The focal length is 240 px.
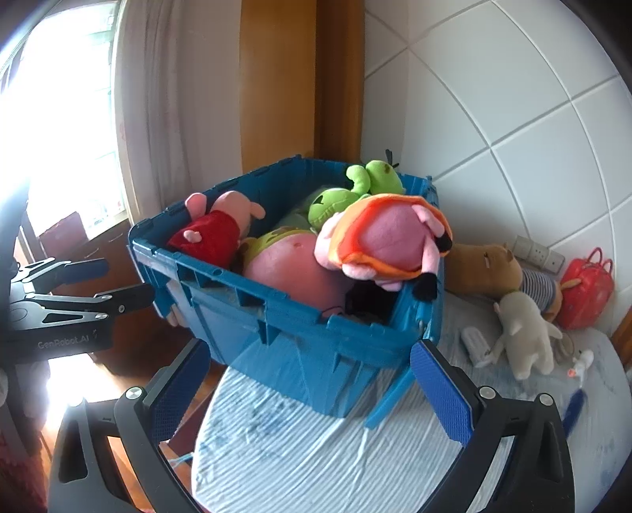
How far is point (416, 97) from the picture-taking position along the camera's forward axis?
57.6 cm

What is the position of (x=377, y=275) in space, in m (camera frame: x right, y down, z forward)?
(0.057, 0.006, 0.204)

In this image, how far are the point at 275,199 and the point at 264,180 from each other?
0.069 m

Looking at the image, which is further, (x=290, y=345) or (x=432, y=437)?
(x=432, y=437)

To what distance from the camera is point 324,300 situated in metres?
0.321

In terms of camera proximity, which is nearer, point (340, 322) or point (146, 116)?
point (340, 322)

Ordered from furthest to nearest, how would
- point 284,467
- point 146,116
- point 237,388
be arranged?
point 146,116 → point 237,388 → point 284,467

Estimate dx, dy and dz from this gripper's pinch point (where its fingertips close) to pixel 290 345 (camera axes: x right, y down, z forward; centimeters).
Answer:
(-2.4, 4.6, 12.3)

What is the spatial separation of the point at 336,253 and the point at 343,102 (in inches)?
24.94

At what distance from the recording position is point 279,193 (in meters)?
0.620

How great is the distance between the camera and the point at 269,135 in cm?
72.4

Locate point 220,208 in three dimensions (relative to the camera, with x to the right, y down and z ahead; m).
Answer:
(-0.153, -0.102, 0.383)

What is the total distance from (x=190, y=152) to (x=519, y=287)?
160.8 cm

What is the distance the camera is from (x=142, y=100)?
694mm

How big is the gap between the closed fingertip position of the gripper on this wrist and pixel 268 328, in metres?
0.108

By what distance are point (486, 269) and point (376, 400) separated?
0.459 meters

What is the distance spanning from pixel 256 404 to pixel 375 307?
279 millimetres

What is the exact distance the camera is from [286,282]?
0.309 meters

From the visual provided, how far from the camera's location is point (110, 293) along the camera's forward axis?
0.391 ft

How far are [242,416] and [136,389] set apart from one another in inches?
15.15

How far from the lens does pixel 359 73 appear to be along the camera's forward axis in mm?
538

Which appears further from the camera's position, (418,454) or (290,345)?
(418,454)

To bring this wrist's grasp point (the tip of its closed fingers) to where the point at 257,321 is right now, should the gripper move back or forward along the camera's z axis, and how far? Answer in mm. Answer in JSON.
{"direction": "forward", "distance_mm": 97}

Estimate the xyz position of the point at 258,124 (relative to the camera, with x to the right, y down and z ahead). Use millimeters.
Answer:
(-179, -494, 715)

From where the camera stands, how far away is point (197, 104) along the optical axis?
95.2 centimetres

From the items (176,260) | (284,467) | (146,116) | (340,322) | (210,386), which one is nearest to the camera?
(340,322)

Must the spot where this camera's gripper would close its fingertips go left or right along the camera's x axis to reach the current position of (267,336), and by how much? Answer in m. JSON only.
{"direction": "left", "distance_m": 0.045}
